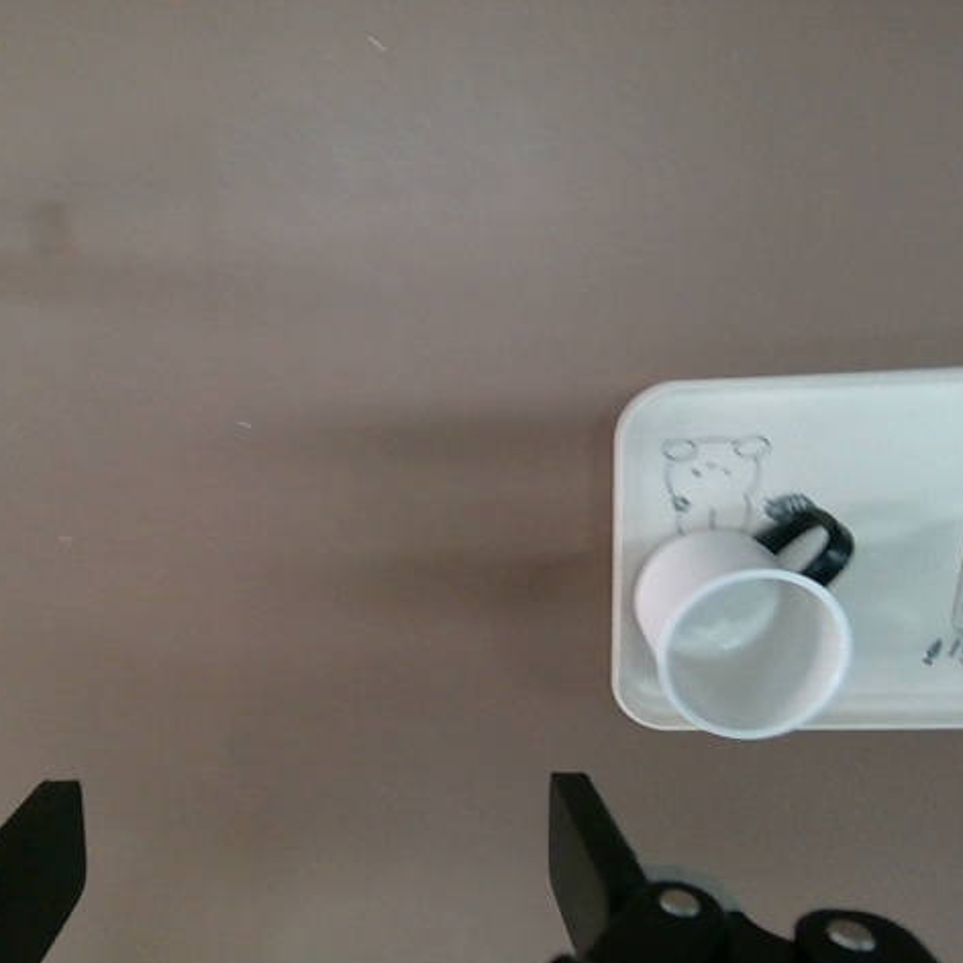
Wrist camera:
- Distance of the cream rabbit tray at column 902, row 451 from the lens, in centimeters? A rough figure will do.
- 45 cm
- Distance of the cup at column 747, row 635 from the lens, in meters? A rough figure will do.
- 0.48 m
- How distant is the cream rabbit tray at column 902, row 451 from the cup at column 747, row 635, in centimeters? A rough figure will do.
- 14 cm
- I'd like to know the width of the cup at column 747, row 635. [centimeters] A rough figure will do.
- 10 cm
